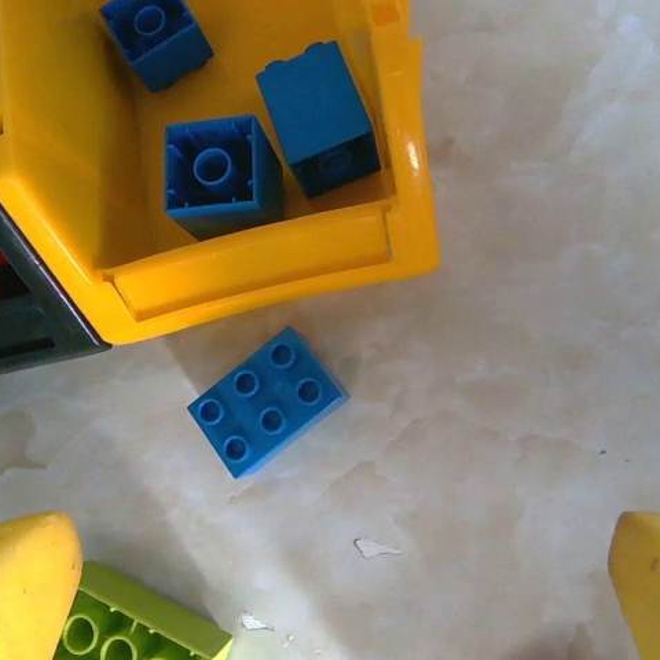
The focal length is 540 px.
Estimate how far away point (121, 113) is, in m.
0.22
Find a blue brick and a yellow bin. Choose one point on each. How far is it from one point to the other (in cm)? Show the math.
Blue brick: at (279, 392), depth ≈ 19.0 cm
Yellow bin: at (72, 124), depth ≈ 18.2 cm
Offset across the image ≈ 11.5 cm
Depth offset = 19.0 - 18.2 = 0.8 cm
Total distance = √(offset across the image² + depth offset²) = √(11.5² + 0.8²) = 11.5 cm
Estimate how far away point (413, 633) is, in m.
0.19
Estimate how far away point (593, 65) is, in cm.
20.9
